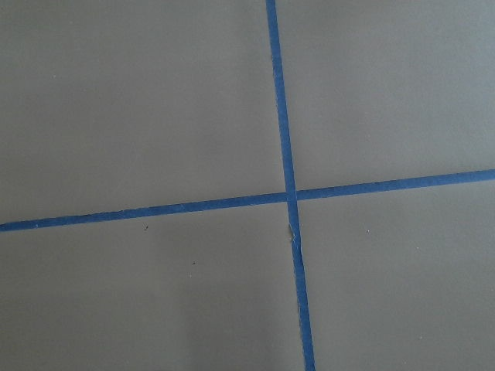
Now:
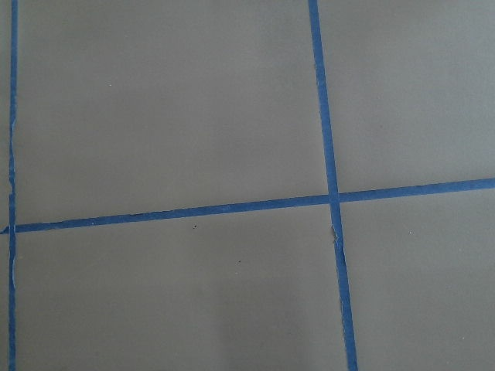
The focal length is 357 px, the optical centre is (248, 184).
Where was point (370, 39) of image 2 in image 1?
[328, 29]
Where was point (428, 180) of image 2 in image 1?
[386, 176]
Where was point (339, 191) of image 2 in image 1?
[297, 188]
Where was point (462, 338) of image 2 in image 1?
[419, 337]
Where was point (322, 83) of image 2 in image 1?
[279, 75]
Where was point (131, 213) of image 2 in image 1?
[79, 214]
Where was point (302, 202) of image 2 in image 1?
[258, 201]
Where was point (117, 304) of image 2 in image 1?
[65, 310]
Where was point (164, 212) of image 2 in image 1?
[113, 213]
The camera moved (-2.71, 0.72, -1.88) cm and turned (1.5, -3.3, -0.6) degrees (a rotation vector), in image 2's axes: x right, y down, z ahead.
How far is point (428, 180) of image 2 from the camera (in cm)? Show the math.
Same point in image 1: (386, 176)
Lens distortion: small
Corrected for the turn = (386, 176) rotated by (-1.5, 3.3, 0.6) degrees = (410, 187)
Shift in x = 410 - 428 = -18 px
Pixels from centre = 410 - 248 = 162 px
Depth = (focal length * move right - pixels from centre * move ahead) / shift = (357 * (-2.71) - 162 * (-1.88)) / (-18) = (-967.47 - (-304.56)) / (-18) = -662.91 / (-18) = 36.8 cm
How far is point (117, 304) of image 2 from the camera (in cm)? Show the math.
Same point in image 1: (65, 310)
Lens distortion: small
Corrected for the turn = (65, 310) rotated by (-1.5, 3.3, 0.6) degrees = (87, 315)
Shift in x = 87 - 117 = -30 px
Pixels from centre = 87 - 248 = -161 px
Depth = (focal length * move right - pixels from centre * move ahead) / shift = (357 * (-2.71) - (-161) * (-1.88)) / (-30) = (-967.47 - 302.68) / (-30) = -1270.15 / (-30) = 42.3 cm
